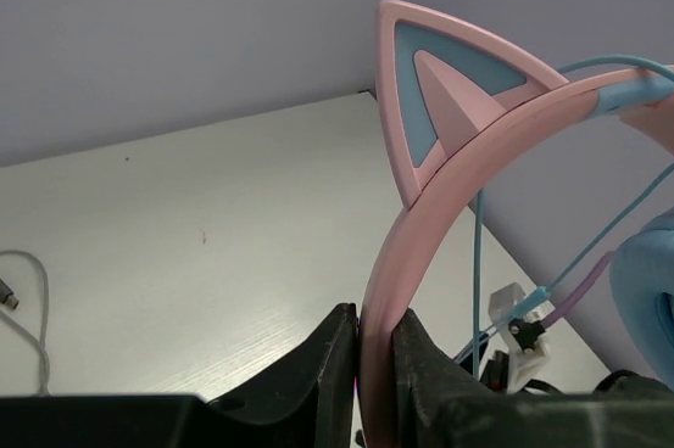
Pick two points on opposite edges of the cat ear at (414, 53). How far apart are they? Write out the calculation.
Physical size ≈ 4.0 cm
Opposite edges: (379, 9), (478, 133)
Size in the image = √((478 - 379)² + (133 - 9)²) = 159 px
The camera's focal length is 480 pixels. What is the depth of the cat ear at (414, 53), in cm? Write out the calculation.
Depth = focal length × physical size / size in the image = 480 × 4.0 / 159 = 12.1 cm
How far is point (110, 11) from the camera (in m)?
0.518
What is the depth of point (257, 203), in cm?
69.6
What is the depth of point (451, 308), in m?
0.735
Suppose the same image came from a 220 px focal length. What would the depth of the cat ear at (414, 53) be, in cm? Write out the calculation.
Depth = focal length × physical size / size in the image = 220 × 4.0 / 159 = 5.5 cm
